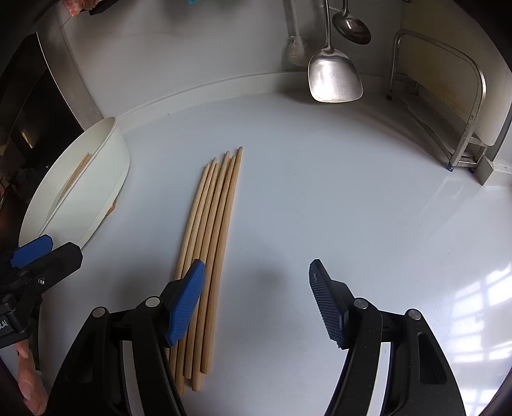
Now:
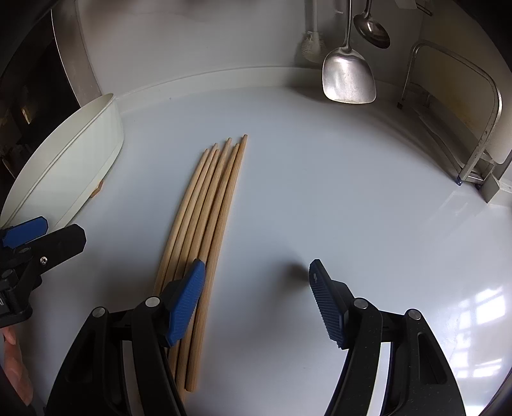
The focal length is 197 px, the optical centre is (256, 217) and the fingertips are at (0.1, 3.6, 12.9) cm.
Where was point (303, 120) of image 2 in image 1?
[294, 125]
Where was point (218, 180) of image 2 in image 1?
[219, 191]
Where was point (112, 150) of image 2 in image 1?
[121, 171]
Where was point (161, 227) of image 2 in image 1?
[173, 239]
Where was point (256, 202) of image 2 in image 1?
[254, 207]
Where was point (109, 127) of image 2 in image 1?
[115, 149]
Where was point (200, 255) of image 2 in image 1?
[207, 260]
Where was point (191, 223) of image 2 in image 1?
[199, 233]
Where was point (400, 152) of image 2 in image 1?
[390, 146]
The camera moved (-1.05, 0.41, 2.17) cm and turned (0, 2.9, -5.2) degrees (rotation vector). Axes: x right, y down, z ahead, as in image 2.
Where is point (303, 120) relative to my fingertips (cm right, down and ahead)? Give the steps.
In image 1: (294, 125)
Lens distortion: too large to triangulate
Estimated depth ≈ 22.8 cm
Right of the camera ≈ 6.0 cm
Down from the camera ≈ -12.5 cm
From the fingertips = (right, down, depth) - fingertips = (6.0, -12.5, 22.8) - (0.1, 3.6, 12.9) = (5.9, -16.1, 9.9) cm
If I closed now, would that point be between the fingertips? no
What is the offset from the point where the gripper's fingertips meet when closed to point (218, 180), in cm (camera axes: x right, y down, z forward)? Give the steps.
In image 1: (219, 191)
Lens distortion: small
With the camera's turn undone = (219, 191) rotated by (0, -2.9, 5.2) degrees = (211, 187)
Disparity in x = 211 - 218 = -7 px, too small to triangulate
Estimated depth ≈ 17.1 cm
Right of the camera = (x - centre x) * depth / focal length = (218 - 256) * 17.1 / 197 = -3.3 cm
Down from the camera = (y - centre y) * depth / focal length = (180 - 217) * 17.1 / 197 = -3.2 cm
From the fingertips = (right, down, depth) - fingertips = (-3.3, -3.2, 17.1) - (0.1, 3.6, 12.9) = (-3.4, -6.8, 4.2) cm
If I closed now, would that point be between the fingertips? no
